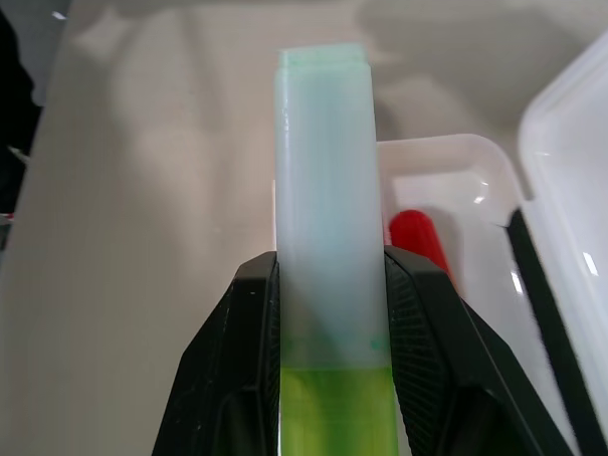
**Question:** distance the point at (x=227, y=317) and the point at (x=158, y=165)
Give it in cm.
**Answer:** My estimate is 15.5 cm.

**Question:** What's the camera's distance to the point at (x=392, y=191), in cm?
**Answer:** About 18.4 cm from the camera.

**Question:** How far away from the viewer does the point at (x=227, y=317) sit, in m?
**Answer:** 0.068 m or so.

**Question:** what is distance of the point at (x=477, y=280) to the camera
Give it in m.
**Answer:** Looks like 0.162 m.

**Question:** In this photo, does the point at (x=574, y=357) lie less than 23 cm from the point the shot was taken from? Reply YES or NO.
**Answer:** YES

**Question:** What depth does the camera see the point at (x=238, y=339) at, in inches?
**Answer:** That's 2.5 in.

